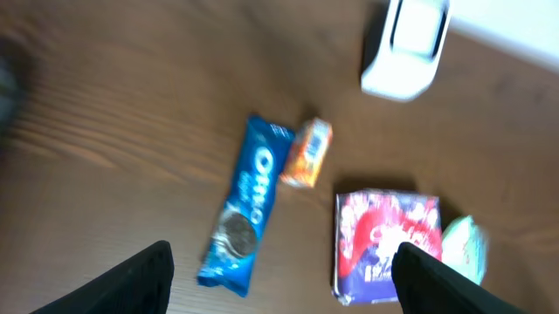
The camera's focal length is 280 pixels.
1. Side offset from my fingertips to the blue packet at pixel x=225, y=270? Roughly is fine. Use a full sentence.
Laterally, the blue packet at pixel x=225, y=270 lies away from the gripper tips by 6 centimeters to the left.
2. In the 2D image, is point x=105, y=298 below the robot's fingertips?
Yes.
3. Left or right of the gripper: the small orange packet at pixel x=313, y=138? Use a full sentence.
To center on the small orange packet at pixel x=313, y=138, the arm must translate right.
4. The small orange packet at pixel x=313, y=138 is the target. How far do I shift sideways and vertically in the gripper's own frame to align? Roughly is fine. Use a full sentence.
The alignment correction needed for the small orange packet at pixel x=313, y=138 in the end effector's frame is 4 centimeters to the right and 5 centimeters down.
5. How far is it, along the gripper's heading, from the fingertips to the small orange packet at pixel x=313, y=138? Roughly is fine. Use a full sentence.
Only counting the approach direction, the small orange packet at pixel x=313, y=138 is forward of the fingertip plane by 23 centimeters.
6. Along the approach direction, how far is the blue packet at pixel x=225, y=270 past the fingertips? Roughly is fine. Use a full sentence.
Looking down the gripper's axis, the fingertips are behind the blue packet at pixel x=225, y=270 by 15 centimeters.
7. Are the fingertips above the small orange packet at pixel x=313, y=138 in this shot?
No.
